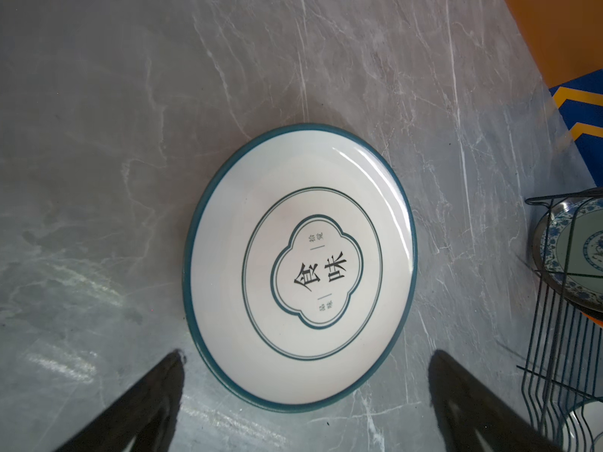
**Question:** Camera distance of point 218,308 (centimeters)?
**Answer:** 14.6

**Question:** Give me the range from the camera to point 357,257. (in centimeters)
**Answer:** 19.7

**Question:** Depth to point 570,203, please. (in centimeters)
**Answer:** 34.4

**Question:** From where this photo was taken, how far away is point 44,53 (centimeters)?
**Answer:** 14.2

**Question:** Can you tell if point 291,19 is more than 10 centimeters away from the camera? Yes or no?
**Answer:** Yes

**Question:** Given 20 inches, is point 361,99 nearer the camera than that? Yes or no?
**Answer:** Yes

